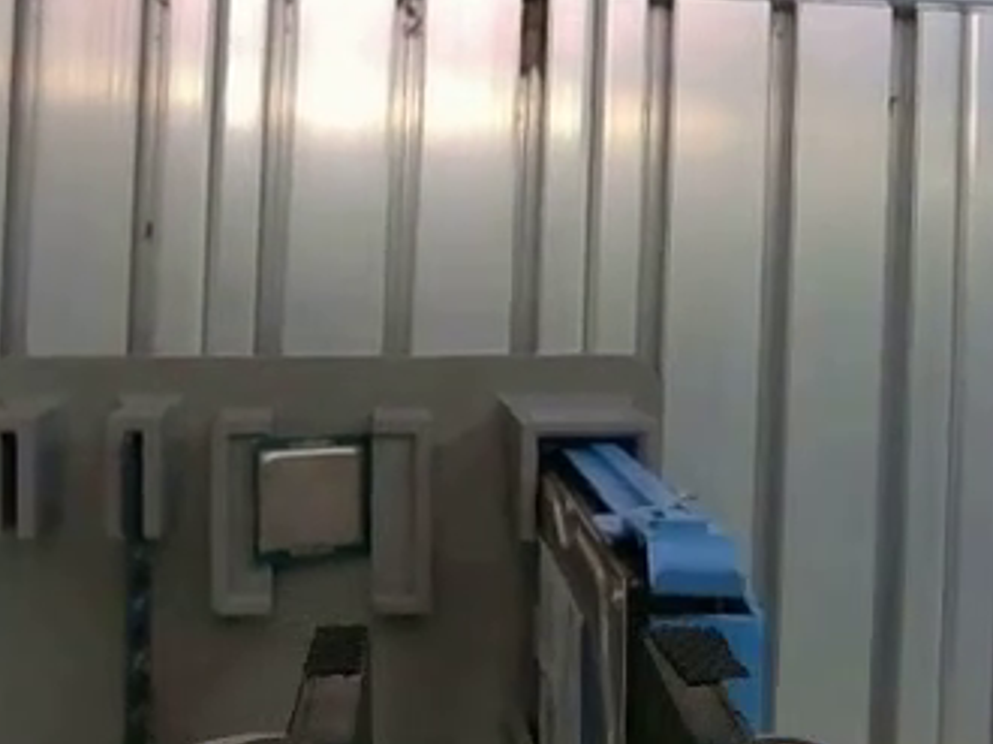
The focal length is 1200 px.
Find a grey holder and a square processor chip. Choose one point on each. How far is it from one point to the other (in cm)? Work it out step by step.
Grey holder: at (455, 691), depth ≈ 36.4 cm
Square processor chip: at (296, 498), depth ≈ 35.5 cm
Offset in the image plane ≈ 7.8 cm
Depth offset = 36.4 − 35.5 = 0.9 cm
Total distance = √(offset in the image plane² + depth offset²) = √(7.8² + 0.9²) = 7.9 cm
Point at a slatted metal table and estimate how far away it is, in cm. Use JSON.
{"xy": [982, 390], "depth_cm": 38.3}
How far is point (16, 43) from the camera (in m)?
0.377
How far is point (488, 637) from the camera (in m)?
0.364
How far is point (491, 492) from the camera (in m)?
0.365
